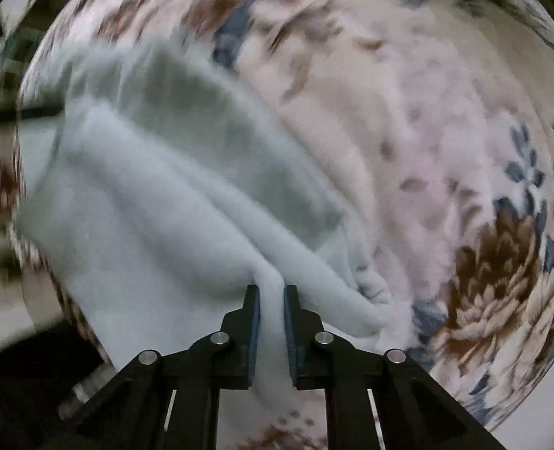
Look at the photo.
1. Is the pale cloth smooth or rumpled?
The pale cloth is rumpled, with long folds running along it.
2. Distance from the surface at column 242, row 217 to the point at column 157, row 200?
Somewhere around 5.4cm.
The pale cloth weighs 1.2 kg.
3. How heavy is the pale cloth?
The pale cloth weighs 1.2 kg.
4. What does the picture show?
A pale grey-green cloth lies on a floral fabric, with dark gripper fingers at the bottom edge.
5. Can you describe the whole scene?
A light grey-green piece of fabric lies in loose folds across a beige cover printed with brown and blue flowers. Black gripper fingers reach in from the bottom of the view. The left side is blurry, with a dark shape at the edge.
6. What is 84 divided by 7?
84 divided by 7 is 12.
